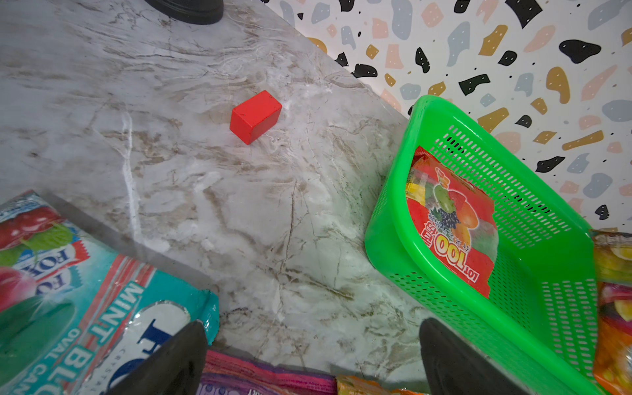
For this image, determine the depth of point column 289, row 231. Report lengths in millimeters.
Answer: 231
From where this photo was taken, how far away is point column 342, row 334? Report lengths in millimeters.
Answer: 208
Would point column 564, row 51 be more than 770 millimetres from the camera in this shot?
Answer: No.
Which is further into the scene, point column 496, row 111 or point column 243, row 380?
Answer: point column 496, row 111
